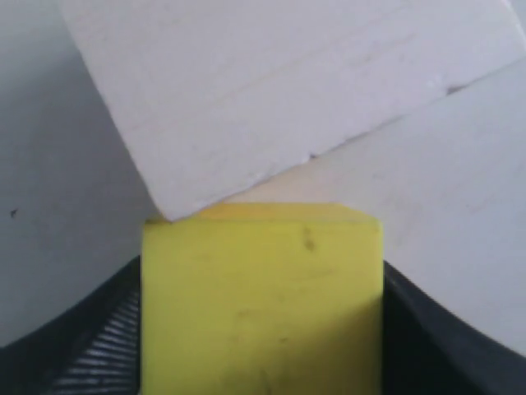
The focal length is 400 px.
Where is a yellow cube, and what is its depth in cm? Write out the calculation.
Pixel: (261, 294)
Endpoints: (142, 299), (380, 299)
Size in pixels = 380 - 142 = 238 px
Physical size ~ 5.5 cm
Distance = focal length * physical size / size in pixels = 400 * 5.5 / 238 = 9.2 cm
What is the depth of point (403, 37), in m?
0.078
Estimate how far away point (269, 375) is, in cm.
9.3
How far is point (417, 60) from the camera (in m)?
0.078
